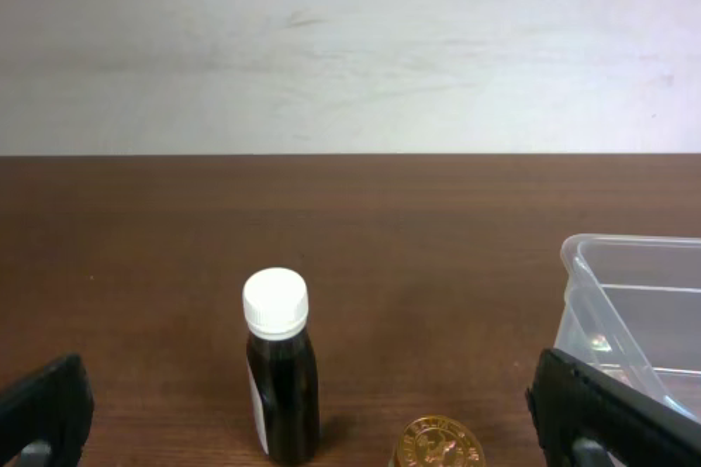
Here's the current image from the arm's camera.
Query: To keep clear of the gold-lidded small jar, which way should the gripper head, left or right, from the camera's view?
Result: Left.
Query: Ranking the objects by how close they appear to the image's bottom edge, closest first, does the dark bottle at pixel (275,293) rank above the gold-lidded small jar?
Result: No.
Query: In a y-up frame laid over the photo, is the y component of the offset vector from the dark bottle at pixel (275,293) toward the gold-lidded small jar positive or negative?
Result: Negative.
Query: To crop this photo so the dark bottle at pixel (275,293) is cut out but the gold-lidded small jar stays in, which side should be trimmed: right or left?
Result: Left.
